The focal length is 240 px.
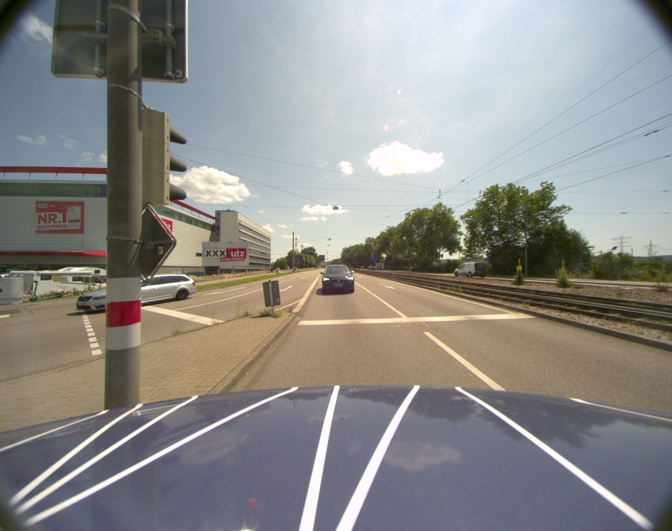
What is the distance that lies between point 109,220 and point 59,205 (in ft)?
40.8

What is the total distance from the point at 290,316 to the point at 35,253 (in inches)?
3270

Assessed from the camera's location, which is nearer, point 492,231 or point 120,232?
point 492,231

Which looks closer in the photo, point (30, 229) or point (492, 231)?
point (492, 231)

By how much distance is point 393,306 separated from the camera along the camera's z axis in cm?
900

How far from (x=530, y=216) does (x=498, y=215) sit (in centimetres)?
377

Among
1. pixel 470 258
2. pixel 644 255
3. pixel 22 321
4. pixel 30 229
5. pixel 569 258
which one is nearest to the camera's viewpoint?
pixel 22 321

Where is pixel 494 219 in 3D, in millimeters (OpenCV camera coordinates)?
(24335, -7440, 36534)

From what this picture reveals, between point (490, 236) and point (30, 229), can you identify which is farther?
point (30, 229)

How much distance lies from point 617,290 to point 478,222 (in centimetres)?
2886

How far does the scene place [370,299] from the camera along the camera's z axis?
35.0ft

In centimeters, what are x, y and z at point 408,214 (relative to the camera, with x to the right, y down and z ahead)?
(2018, -1516, 6692)

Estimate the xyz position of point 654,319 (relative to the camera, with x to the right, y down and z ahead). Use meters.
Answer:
(9.16, 1.48, 6.81)

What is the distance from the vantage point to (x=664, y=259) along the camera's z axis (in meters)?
23.8

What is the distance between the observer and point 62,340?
6153 millimetres

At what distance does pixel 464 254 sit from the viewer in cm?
4527

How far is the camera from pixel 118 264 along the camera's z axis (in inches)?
2497

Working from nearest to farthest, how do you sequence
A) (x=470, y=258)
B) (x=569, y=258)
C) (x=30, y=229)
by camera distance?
(x=569, y=258), (x=470, y=258), (x=30, y=229)

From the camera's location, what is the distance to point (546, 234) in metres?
30.4

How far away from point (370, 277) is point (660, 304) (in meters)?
20.5

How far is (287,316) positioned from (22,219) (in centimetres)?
9459

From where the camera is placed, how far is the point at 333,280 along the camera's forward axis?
41.7 ft

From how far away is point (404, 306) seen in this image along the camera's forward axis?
888 centimetres
